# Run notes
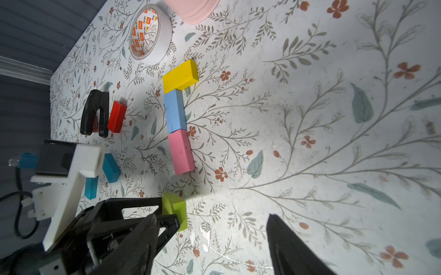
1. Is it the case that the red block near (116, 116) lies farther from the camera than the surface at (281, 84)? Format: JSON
{"value": true}
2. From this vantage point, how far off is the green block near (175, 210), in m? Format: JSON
{"value_m": 0.179}
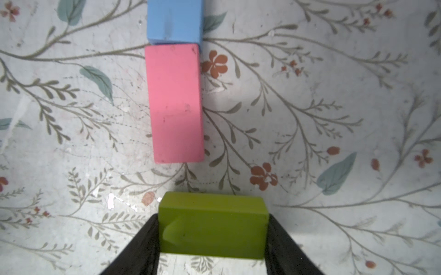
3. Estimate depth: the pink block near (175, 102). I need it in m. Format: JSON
{"value_m": 0.085}
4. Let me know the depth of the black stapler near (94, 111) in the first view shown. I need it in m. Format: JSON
{"value_m": 0.353}
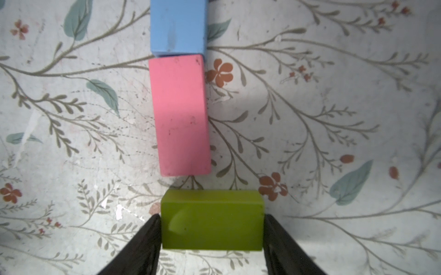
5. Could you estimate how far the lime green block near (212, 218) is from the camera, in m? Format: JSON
{"value_m": 0.089}
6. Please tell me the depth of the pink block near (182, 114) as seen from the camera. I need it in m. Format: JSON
{"value_m": 0.083}
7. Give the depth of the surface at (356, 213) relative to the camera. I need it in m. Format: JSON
{"value_m": 0.103}
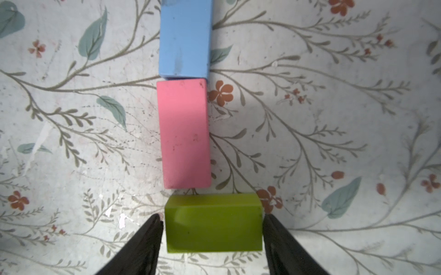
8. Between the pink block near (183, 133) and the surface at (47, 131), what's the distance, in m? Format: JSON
{"value_m": 0.100}
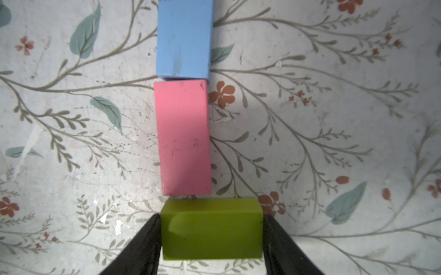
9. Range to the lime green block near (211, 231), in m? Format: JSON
{"value_m": 0.090}
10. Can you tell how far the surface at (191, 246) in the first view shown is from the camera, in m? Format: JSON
{"value_m": 0.232}
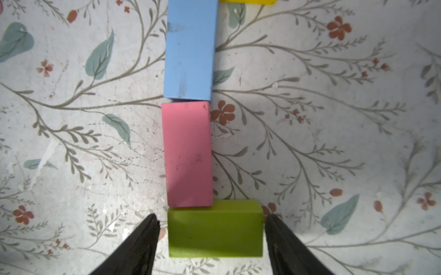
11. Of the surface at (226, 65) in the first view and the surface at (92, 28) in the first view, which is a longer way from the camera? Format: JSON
{"value": "surface at (92, 28) in the first view"}
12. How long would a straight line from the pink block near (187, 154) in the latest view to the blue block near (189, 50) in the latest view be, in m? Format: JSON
{"value_m": 0.057}
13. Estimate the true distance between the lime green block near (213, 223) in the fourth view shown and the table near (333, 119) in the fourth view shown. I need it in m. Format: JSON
{"value_m": 0.101}
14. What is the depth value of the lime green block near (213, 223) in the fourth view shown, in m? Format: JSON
{"value_m": 0.093}
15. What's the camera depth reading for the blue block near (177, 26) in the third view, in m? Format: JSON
{"value_m": 0.078}
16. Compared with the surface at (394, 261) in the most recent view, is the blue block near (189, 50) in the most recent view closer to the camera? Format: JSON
{"value": true}
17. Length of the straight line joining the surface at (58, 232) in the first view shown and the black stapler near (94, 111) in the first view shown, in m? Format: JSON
{"value_m": 0.281}
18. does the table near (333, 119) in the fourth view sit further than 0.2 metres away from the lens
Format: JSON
{"value": false}
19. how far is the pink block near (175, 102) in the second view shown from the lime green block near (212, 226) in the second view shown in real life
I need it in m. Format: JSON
{"value_m": 0.066}
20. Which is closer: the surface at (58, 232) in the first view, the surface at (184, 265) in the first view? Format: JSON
{"value": "surface at (58, 232) in the first view"}
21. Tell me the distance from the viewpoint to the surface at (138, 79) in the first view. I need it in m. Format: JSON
{"value_m": 0.318}
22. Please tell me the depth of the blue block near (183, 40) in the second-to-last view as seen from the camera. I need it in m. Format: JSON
{"value_m": 0.081}
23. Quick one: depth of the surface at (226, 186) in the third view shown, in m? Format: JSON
{"value_m": 0.103}
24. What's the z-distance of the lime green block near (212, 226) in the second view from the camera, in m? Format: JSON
{"value_m": 0.084}
